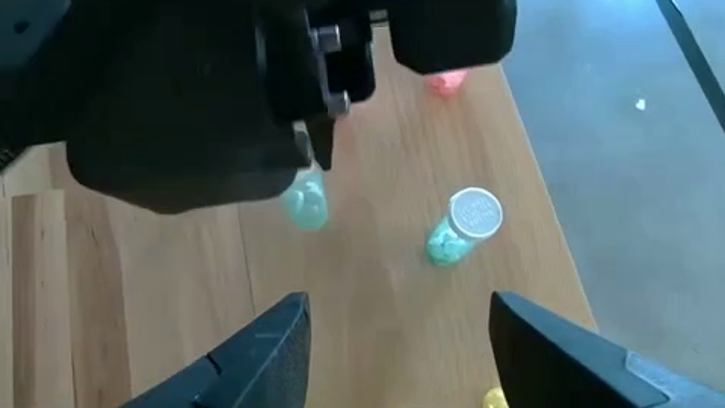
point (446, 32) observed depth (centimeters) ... 15.5
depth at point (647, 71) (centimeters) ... 165.3
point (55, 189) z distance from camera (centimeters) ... 43.6
